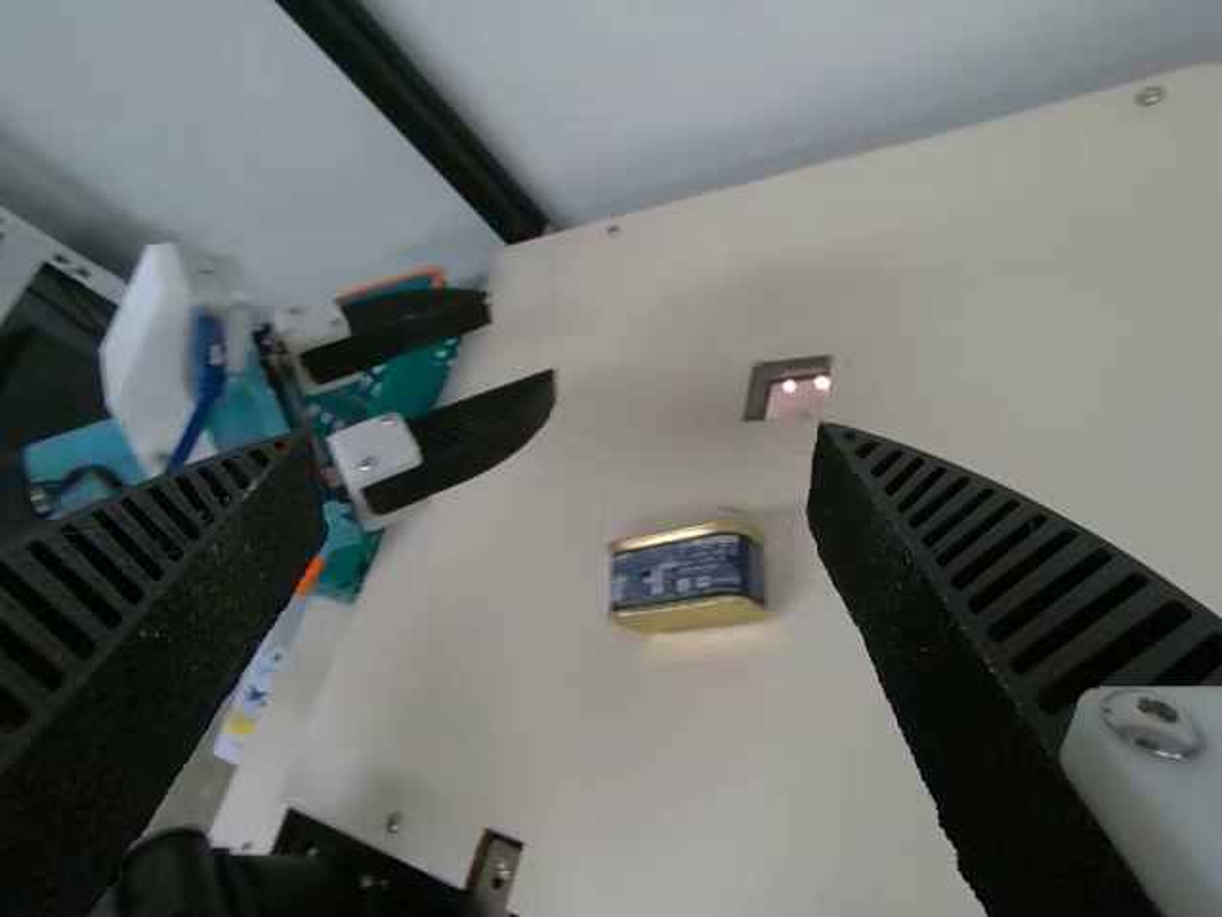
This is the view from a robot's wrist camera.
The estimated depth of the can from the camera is 45.1 cm.
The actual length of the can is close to 9.6 cm.
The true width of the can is 6.5 cm.
